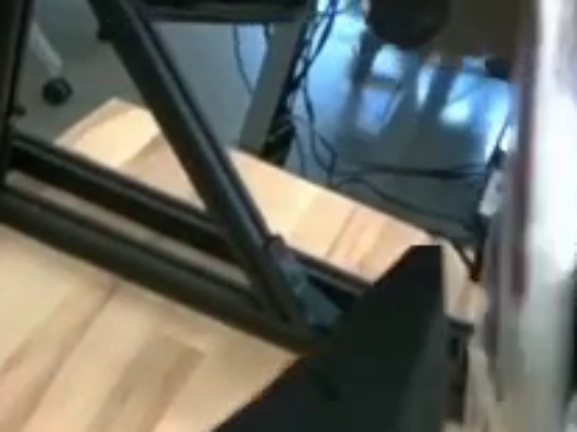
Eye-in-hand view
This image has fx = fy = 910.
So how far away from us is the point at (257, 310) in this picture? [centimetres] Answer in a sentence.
The point at (257, 310) lies at roughly 58.5 centimetres from the camera.
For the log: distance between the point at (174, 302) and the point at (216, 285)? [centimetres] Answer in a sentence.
In the real scene, the point at (174, 302) and the point at (216, 285) are separated by 2.8 centimetres, point to point.
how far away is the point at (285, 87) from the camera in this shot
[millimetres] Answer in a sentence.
The camera is separated from the point at (285, 87) by 1686 millimetres.
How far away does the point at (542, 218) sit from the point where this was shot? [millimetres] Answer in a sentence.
The point at (542, 218) appears at a camera distance of 104 millimetres.
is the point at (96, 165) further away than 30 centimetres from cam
Yes
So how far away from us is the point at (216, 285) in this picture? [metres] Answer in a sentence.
Along the camera's viewing axis, the point at (216, 285) is 0.594 metres out.
